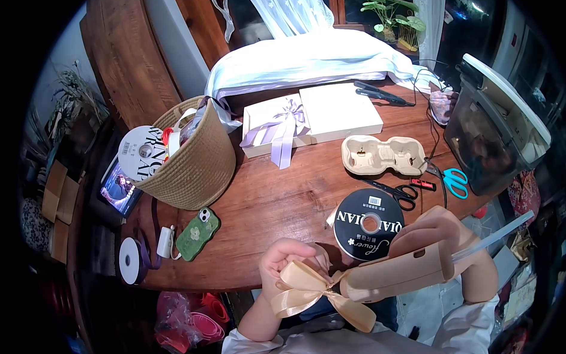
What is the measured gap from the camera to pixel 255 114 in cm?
58.2

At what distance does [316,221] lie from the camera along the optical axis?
39.0 cm

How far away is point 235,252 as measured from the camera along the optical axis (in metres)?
0.40

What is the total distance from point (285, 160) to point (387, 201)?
0.26 metres

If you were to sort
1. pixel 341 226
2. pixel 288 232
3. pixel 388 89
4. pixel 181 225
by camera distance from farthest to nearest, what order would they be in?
pixel 388 89 → pixel 181 225 → pixel 288 232 → pixel 341 226

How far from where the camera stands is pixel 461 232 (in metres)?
0.10

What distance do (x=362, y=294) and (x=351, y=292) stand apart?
10mm

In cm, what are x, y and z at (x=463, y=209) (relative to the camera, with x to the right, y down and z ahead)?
(46.8, 7.9, 30.0)

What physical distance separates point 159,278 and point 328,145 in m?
0.64

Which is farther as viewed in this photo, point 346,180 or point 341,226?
point 346,180

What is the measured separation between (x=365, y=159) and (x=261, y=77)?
0.37m

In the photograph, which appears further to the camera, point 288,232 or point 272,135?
point 272,135

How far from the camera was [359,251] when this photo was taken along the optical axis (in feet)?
1.04

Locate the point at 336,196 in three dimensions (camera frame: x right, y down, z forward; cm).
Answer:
(12.0, 4.4, 40.5)

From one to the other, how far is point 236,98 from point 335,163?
1.230 feet

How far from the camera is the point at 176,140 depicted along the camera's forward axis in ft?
1.21

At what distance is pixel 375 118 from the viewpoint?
0.44 m

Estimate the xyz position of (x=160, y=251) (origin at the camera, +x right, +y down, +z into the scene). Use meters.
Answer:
(-0.353, 0.203, 0.410)

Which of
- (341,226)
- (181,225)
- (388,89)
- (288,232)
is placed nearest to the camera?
(341,226)

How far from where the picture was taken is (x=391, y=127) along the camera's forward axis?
0.46 m

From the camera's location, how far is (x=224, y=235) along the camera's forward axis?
42.1 centimetres

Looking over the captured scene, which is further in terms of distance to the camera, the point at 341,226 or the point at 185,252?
the point at 185,252

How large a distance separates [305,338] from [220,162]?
1.442ft
